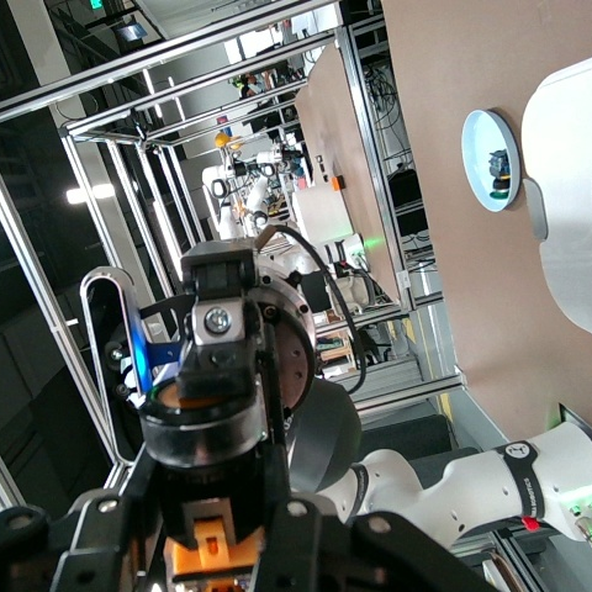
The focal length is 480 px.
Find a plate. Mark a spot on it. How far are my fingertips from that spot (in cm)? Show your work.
Where the fingertips would meet: pixel (217, 471), depth: about 16.4 cm
Plate: pixel (490, 154), depth: about 83.6 cm
Ahead = object depth - fingertip depth = 83.6 - 16.4 = 67.2 cm
Right of the fingertips: about 43.7 cm
Down from the fingertips: about -31.2 cm
Straight-line distance = sqrt(ahead^2 + right^2 + down^2) = sqrt(67.2^2 + 43.7^2 + (-31.2)^2) = 86.0 cm
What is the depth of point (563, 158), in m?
0.401
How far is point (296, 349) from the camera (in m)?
0.265
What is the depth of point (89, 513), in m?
0.115
